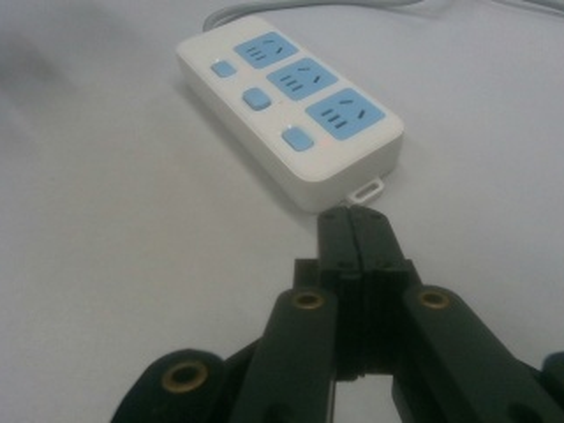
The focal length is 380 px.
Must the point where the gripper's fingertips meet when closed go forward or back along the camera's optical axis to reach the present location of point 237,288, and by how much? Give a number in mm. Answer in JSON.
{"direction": "forward", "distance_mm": 81}

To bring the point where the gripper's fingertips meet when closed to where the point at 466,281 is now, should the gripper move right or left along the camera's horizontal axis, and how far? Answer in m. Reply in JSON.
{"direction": "right", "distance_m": 0.072}

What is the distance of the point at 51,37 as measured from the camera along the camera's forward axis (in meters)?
0.35

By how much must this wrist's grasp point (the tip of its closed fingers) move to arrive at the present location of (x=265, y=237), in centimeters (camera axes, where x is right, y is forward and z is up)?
(-2.7, 9.7, -0.7)

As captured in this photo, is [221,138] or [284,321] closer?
[284,321]

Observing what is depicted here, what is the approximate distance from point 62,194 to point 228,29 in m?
0.16

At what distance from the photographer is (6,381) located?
17.8cm

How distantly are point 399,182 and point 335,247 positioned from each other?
0.14 m

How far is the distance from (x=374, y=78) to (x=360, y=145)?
0.11 meters

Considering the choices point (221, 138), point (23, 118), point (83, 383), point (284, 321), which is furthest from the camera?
point (23, 118)

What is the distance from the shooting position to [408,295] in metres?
0.07

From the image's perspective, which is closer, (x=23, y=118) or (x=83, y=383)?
(x=83, y=383)

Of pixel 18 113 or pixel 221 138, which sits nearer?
pixel 221 138

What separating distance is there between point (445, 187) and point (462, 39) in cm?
16.1

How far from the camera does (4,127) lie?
282 mm

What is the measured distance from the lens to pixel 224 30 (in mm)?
280

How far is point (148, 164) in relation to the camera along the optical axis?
9.76 inches

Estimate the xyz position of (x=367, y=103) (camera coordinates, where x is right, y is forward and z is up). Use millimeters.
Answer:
(50, 218, 63)

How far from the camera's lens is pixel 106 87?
0.30 metres

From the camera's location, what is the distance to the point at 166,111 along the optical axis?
0.28 m

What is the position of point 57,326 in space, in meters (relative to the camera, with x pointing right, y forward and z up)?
(-0.106, 0.191, -0.055)

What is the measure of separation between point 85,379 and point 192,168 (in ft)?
0.41

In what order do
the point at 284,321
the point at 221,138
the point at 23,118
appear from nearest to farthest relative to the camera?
the point at 284,321
the point at 221,138
the point at 23,118

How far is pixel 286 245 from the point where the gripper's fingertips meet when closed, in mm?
95

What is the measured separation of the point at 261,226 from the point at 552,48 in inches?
10.74

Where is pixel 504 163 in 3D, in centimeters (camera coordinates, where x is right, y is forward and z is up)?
(13.6, 22.2, 3.0)

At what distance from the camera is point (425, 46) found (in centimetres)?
29.8
